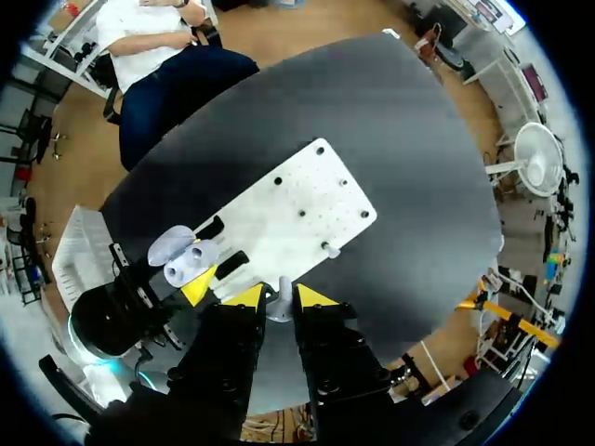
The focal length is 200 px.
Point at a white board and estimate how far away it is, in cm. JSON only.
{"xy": [309, 203], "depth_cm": 29.8}
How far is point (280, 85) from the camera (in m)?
0.296
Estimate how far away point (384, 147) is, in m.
0.299
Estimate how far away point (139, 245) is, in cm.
31.0
